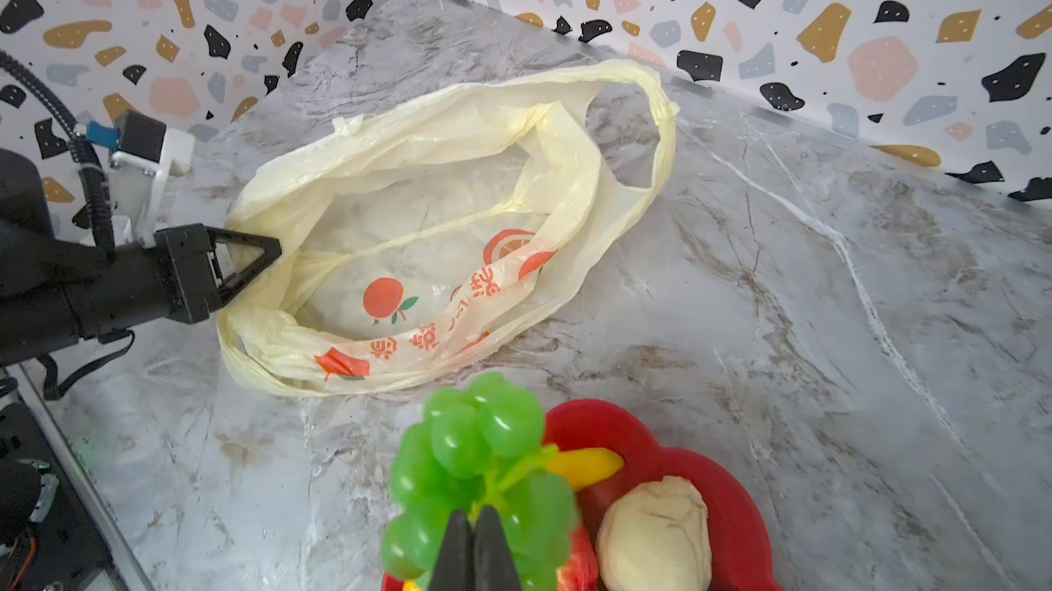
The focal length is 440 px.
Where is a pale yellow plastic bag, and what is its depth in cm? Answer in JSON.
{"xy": [446, 216], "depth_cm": 48.8}
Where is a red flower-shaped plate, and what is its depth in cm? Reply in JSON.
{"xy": [588, 422], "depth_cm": 32.5}
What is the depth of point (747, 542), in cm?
27.7
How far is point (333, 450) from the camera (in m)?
0.38
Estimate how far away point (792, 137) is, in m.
0.49
